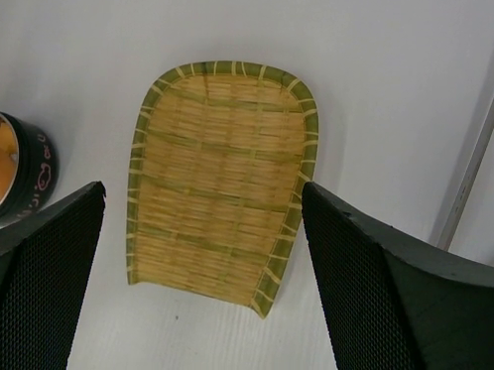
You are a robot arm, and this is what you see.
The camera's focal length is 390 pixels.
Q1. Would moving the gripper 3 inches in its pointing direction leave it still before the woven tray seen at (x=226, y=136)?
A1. yes

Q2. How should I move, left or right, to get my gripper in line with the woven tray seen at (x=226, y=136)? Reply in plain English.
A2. In the photo, the woven tray seen at (x=226, y=136) is found to the right of the gripper.

